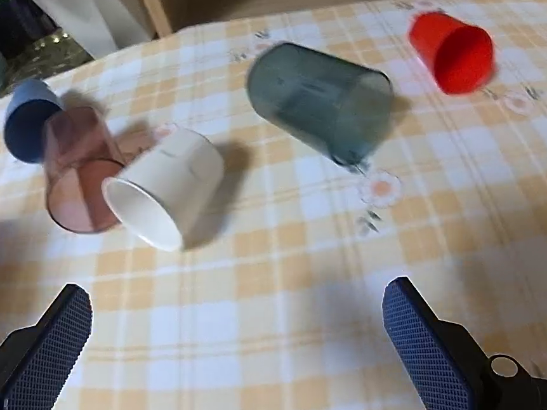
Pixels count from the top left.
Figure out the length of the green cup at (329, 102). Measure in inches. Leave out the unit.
4.3
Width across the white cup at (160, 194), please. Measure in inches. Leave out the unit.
2.2
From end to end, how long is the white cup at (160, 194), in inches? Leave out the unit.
3.3
